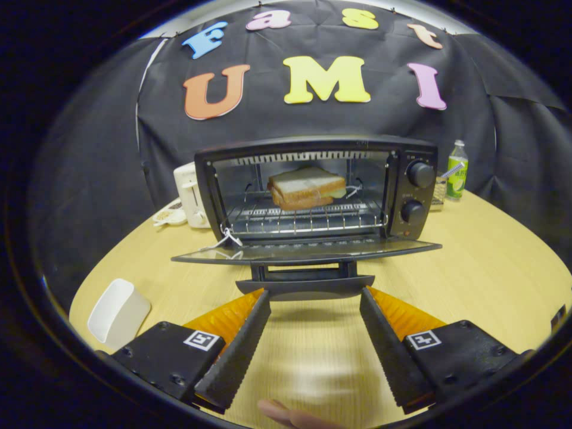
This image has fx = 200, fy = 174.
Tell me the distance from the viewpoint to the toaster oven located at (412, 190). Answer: Around 8.6 inches.
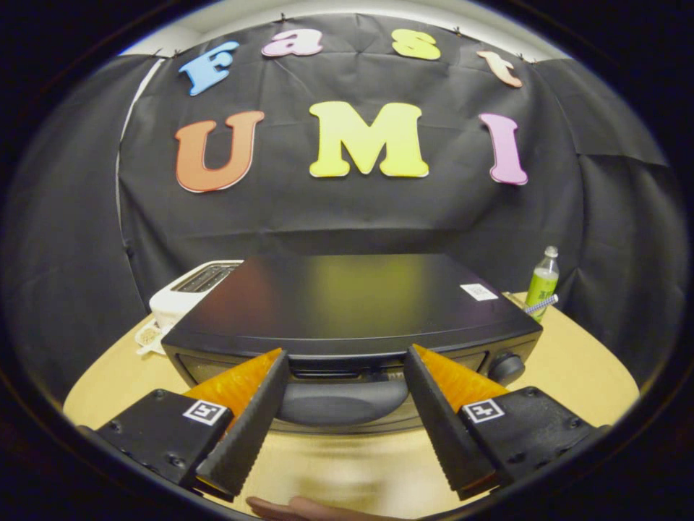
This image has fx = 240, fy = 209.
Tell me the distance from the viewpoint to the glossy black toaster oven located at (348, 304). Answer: Around 7.6 inches.
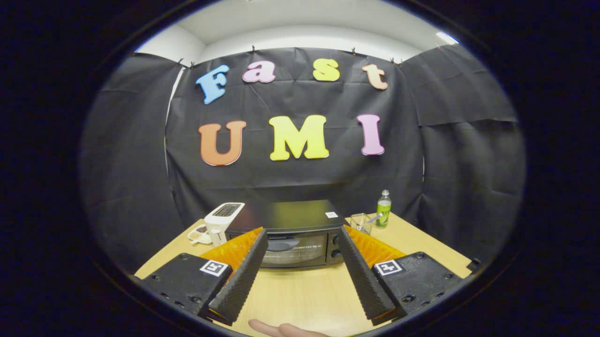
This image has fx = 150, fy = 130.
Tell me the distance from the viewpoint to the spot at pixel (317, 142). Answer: Around 32.9 inches.
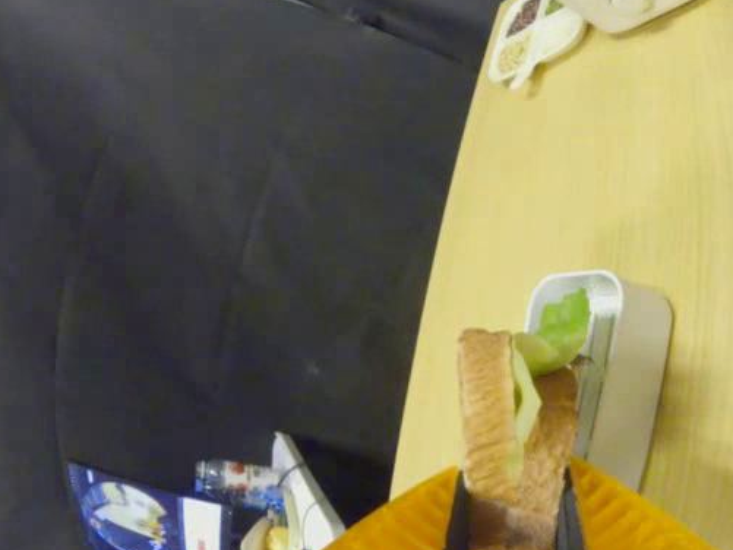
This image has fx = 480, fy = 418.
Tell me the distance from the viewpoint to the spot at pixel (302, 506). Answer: Around 25.8 inches.
